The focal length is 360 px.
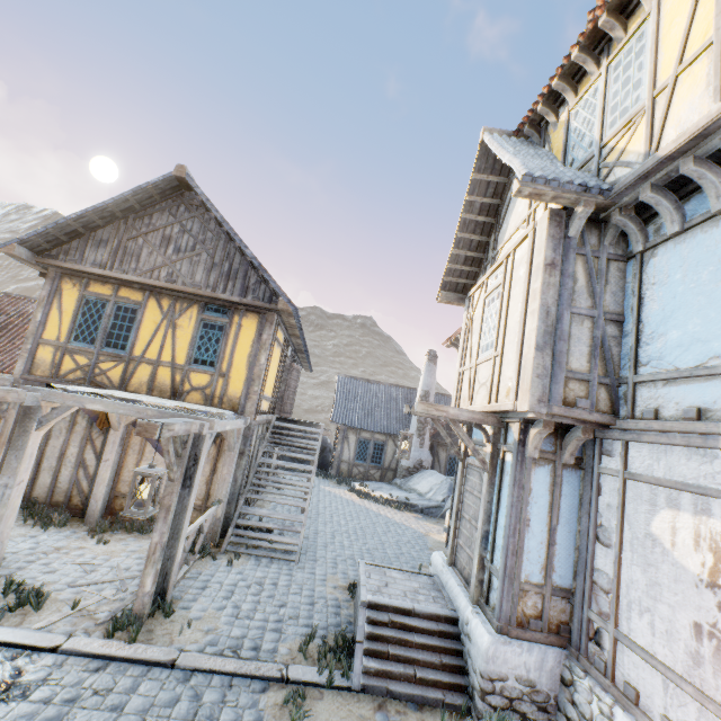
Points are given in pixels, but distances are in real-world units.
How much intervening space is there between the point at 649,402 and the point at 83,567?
9.33 m

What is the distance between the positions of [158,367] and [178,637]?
618cm

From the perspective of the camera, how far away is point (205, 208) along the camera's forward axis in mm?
9578

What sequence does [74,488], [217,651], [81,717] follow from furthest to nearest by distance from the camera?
[74,488] > [217,651] > [81,717]

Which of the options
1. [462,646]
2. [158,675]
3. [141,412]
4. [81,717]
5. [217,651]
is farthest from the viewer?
[141,412]

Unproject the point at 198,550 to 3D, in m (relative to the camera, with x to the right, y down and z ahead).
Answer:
(-3.39, 3.98, 7.56)

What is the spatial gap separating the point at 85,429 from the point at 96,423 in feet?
2.78

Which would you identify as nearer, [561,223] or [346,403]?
[561,223]

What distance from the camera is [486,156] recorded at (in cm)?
795

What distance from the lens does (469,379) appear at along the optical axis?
7621 mm

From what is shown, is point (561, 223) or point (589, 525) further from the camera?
point (561, 223)

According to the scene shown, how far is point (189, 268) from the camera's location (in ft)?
31.2

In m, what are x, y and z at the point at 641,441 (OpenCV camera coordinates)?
(3.35, 0.96, 4.30)

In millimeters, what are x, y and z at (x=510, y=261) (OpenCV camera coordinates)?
(2658, -1742, 6371)

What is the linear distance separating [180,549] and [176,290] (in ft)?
20.5

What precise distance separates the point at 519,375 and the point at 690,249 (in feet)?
7.84

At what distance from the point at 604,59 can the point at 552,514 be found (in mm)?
6921

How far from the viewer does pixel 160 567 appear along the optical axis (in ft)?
18.1

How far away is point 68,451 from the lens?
29.0 feet

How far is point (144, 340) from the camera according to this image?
30.7 ft

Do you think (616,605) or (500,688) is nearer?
(616,605)

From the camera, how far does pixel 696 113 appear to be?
379 centimetres

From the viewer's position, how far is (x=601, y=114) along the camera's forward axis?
5375 millimetres
